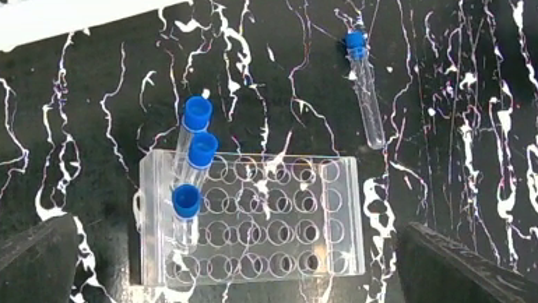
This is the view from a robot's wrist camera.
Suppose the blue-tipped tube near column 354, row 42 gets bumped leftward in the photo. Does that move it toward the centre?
Yes.
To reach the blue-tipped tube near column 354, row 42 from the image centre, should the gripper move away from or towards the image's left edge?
Away from.
